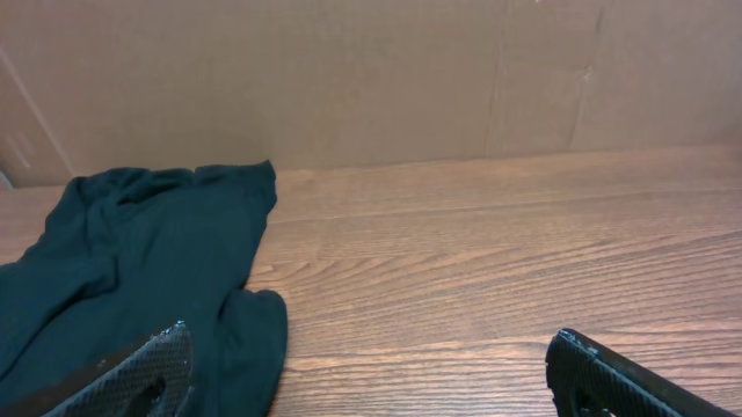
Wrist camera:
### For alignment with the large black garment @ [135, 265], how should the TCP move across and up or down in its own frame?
232 mm to the left / 139 mm down

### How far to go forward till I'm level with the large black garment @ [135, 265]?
233 mm

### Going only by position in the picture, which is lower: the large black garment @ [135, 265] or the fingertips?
the fingertips

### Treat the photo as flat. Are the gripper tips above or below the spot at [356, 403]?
above

